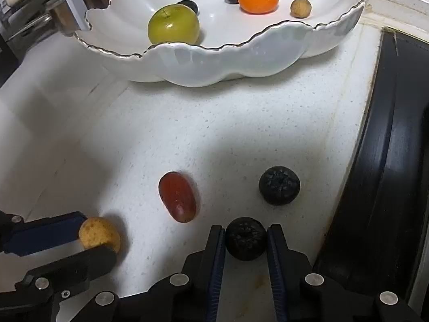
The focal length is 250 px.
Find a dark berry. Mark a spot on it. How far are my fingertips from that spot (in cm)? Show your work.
Where the fingertips would meet: at (247, 233), depth: about 12.9 cm
Dark berry: at (246, 239), depth: about 11.5 cm
Ahead = object depth - fingertip depth = 11.5 - 12.9 = -1.4 cm
Right of the fingertips: about -0.1 cm
Down from the fingertips: about -0.1 cm
Total distance = sqrt(ahead^2 + right^2 + down^2) = sqrt((-1.4)^2 + (-0.1)^2 + (-0.1)^2) = 1.4 cm
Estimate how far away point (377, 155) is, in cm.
14.3
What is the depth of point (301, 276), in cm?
8.3
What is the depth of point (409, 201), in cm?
12.4
